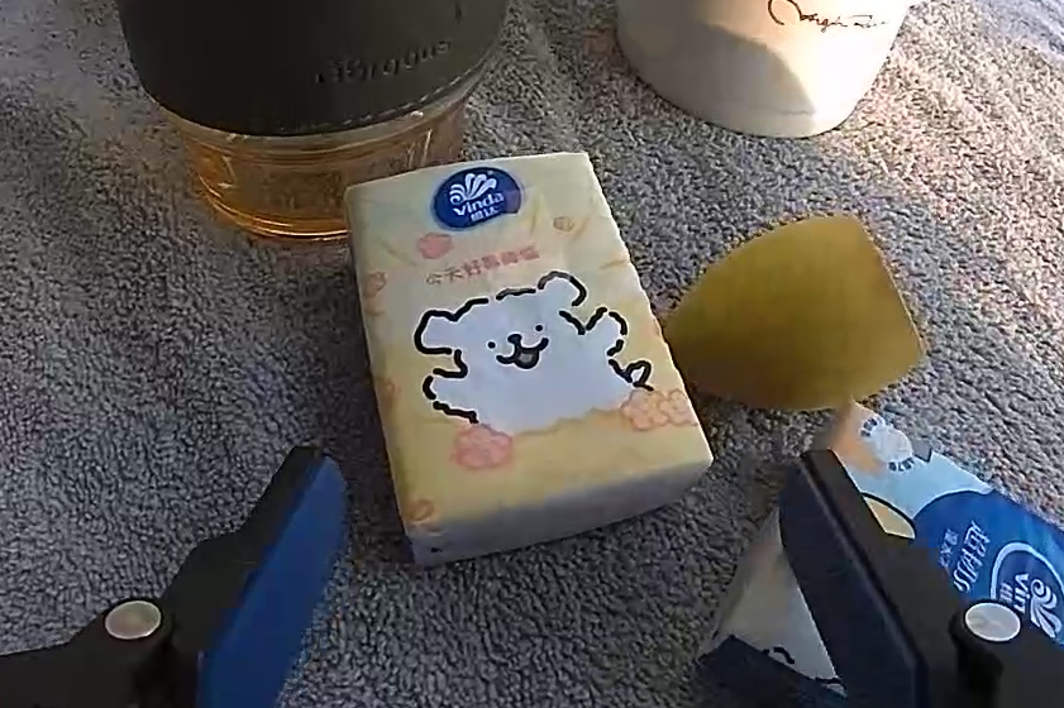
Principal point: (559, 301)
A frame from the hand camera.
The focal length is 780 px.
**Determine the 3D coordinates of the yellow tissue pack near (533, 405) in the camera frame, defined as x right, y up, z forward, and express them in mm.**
(-4, -23, 128)

